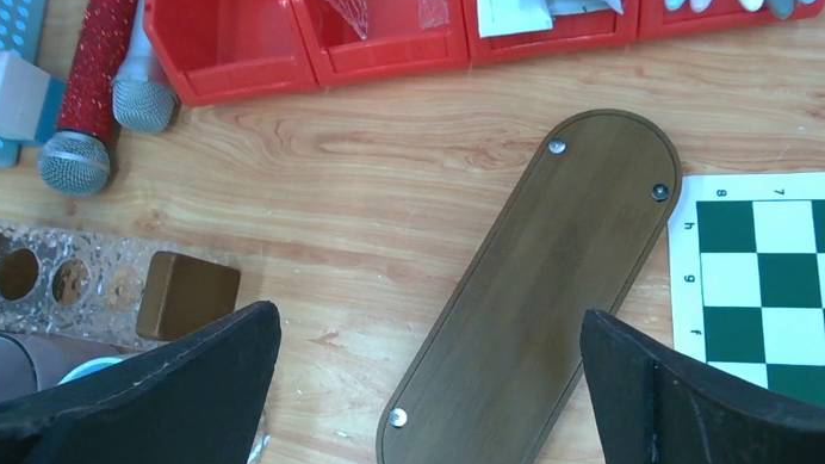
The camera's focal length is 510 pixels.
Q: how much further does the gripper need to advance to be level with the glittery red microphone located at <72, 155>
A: 0.244 m
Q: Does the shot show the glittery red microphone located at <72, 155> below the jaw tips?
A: no
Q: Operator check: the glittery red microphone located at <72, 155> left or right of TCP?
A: left
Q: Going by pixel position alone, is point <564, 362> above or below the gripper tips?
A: below
